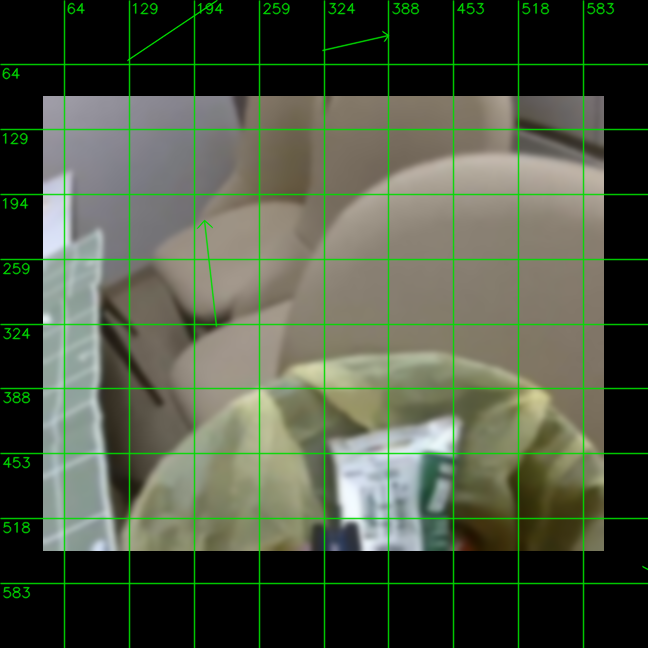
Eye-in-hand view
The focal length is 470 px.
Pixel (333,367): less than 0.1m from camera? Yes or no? No
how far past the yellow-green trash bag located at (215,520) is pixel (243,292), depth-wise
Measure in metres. 0.759m
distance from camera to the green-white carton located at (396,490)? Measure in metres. 0.215m
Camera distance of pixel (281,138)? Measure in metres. 1.155m
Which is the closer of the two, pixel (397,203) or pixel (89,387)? Pixel (397,203)
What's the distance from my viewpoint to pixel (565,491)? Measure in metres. 0.180m
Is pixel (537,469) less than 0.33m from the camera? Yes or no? Yes
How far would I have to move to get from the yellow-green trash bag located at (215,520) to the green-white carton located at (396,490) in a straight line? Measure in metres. 0.090m
